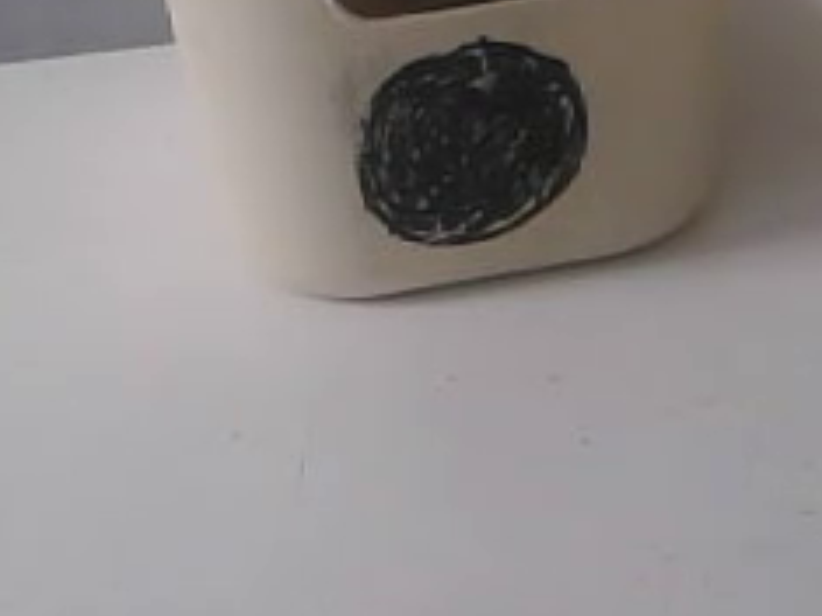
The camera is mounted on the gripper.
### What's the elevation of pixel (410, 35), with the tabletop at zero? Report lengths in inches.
3.5

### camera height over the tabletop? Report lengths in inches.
10.5

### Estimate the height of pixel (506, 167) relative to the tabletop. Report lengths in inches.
1.7

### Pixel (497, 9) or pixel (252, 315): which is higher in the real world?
pixel (497, 9)

